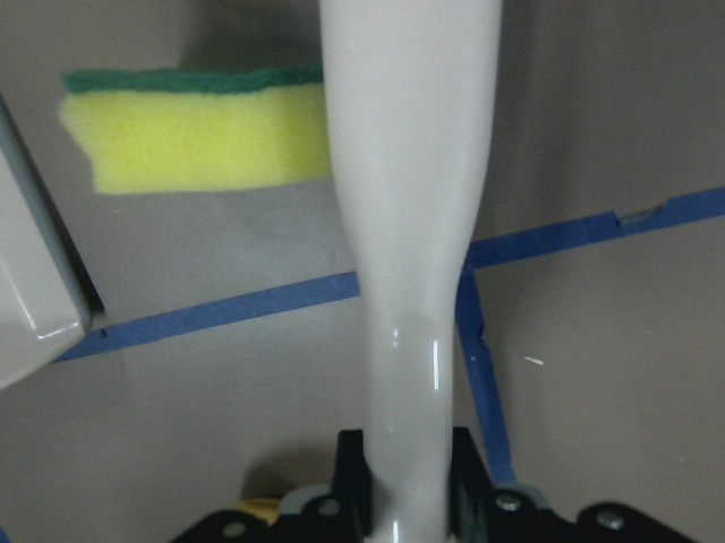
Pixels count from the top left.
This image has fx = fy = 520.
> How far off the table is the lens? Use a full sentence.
The lens's height over the table is 17.5 centimetres.
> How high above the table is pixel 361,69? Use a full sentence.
Relative to the table, the height of pixel 361,69 is 6.2 centimetres.
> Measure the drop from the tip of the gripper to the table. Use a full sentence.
The tool tip's height over the table is 4.5 centimetres.
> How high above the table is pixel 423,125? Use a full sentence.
Relative to the table, the height of pixel 423,125 is 6.2 centimetres.
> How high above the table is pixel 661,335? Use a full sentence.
Pixel 661,335 is 0.0 centimetres above the table.
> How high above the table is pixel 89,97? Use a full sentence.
Pixel 89,97 is 3.0 centimetres above the table.
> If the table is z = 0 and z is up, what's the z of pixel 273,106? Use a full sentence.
Relative to the table, the height of pixel 273,106 is 3.1 centimetres.
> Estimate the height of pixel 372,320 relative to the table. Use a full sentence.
Pixel 372,320 is 6.3 centimetres above the table.
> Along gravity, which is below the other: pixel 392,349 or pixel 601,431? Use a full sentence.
The one that's lower is pixel 601,431.
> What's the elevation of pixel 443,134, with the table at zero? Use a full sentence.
Relative to the table, the height of pixel 443,134 is 6.2 centimetres.
